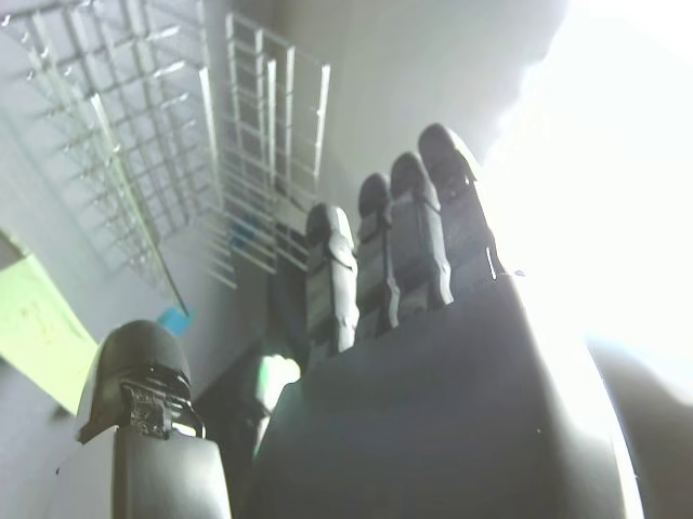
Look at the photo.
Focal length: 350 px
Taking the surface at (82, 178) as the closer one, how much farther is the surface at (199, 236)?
15.1 cm.
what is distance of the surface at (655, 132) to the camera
33.7 cm.
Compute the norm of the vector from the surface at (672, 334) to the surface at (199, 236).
71.5 cm.
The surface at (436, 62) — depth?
33.3 cm.
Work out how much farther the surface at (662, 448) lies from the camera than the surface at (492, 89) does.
33.0 cm.
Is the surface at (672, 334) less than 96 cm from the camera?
Yes.
